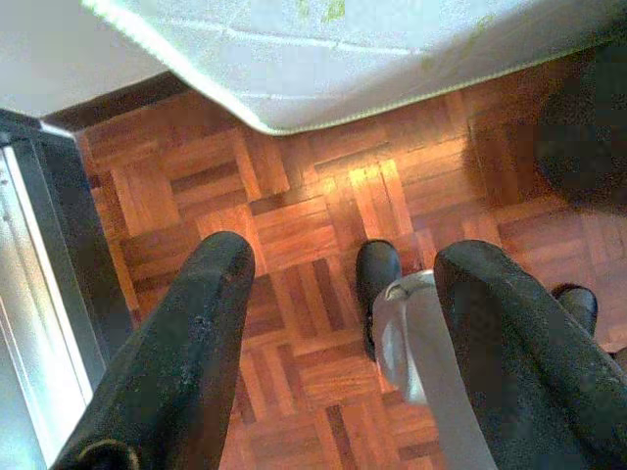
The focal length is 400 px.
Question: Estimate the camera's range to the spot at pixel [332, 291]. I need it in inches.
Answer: 26.3

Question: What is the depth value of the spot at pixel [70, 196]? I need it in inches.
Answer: 25.2

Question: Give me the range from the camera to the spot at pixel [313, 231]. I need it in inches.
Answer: 26.0

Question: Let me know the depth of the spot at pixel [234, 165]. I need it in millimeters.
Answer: 663

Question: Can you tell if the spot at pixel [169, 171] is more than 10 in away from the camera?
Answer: yep

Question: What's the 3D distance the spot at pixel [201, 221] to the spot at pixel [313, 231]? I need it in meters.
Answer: 0.195

